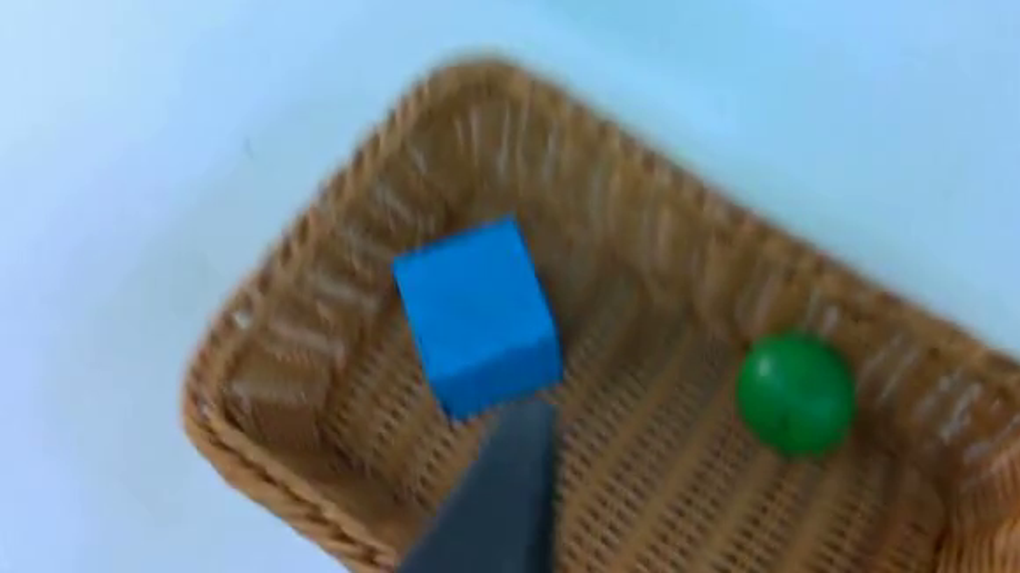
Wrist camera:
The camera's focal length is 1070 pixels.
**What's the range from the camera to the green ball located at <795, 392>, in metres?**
Maybe 0.392m.

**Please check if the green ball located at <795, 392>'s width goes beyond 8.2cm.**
no

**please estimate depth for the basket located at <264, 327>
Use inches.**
The depth is 15.8in.

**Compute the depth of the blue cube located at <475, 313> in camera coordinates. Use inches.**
15.4in or so.

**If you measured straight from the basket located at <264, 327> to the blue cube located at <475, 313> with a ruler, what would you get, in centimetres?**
~8.1cm

